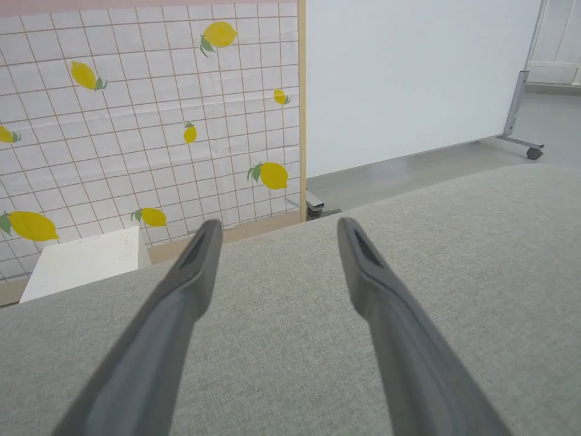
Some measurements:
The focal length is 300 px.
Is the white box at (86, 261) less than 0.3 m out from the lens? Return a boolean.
False
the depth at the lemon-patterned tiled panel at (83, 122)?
56.7 cm from the camera.
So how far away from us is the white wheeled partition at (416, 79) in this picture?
Close to 108.8 cm.
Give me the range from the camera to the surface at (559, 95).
It's about 216.5 cm away.
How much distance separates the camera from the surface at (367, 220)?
Somewhere near 35.4 cm.
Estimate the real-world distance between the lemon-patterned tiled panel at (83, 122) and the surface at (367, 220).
Around 59.2 cm.
